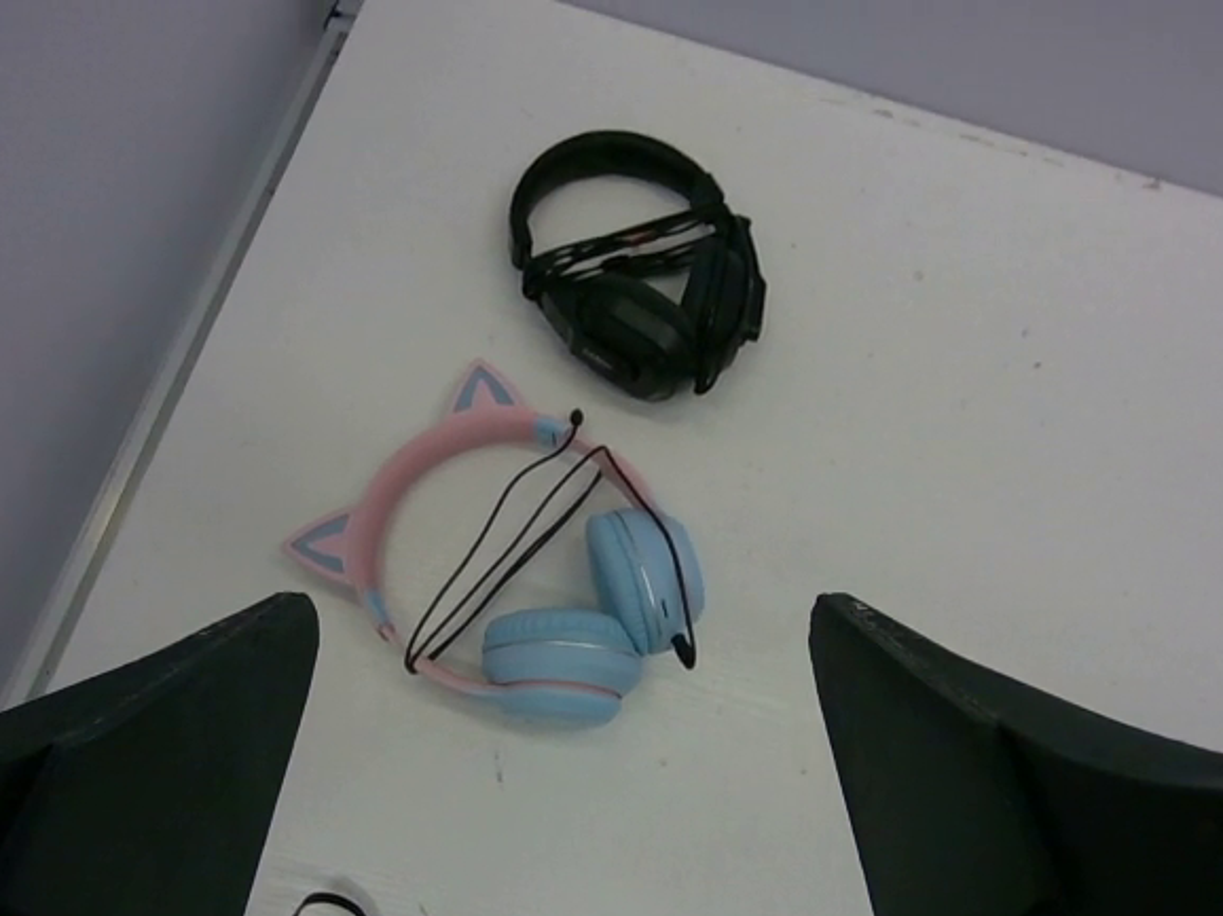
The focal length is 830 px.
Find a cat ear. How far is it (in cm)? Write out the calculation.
Position in the image: (318, 544)
Endpoints: (284, 550), (343, 549)
Size in the image = √((343 - 284)² + (550 - 549)²) = 59 px
Actual size ≈ 3.4 cm
Distance = focal length × actual size / size in the image = 830 × 3.4 / 59 = 47.8 cm
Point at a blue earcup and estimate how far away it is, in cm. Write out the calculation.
Position in the image: (561, 665)
Endpoints: (483, 666), (642, 666)
Size in the image = 642 - 483 = 159 px
Actual size ≈ 8.5 cm
Distance = focal length × actual size / size in the image = 830 × 8.5 / 159 = 44.4 cm
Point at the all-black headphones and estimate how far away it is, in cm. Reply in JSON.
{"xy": [646, 343], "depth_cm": 50.2}
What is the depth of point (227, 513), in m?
0.507
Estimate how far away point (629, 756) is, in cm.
49.0
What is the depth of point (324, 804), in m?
0.464
